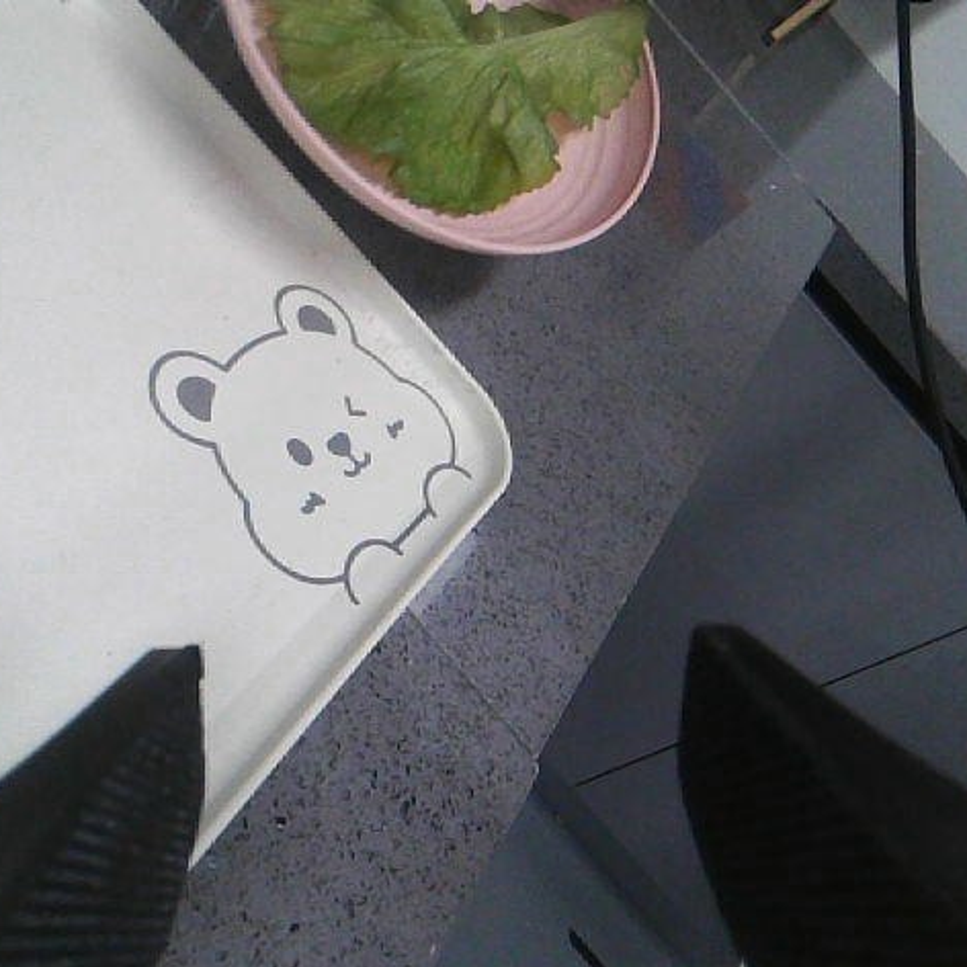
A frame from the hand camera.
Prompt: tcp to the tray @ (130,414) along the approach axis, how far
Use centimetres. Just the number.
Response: 18.5

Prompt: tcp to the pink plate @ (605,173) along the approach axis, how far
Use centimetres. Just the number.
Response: 37.6

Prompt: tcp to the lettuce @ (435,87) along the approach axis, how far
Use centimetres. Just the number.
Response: 31.2

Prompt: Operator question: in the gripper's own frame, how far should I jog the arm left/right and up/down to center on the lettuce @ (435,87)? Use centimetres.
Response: 0.5 right, 5.8 up

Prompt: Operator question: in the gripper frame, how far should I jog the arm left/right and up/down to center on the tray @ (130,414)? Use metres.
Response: 0.087 left, 0.029 down

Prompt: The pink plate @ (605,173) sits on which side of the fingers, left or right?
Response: right

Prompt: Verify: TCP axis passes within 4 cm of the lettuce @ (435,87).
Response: no

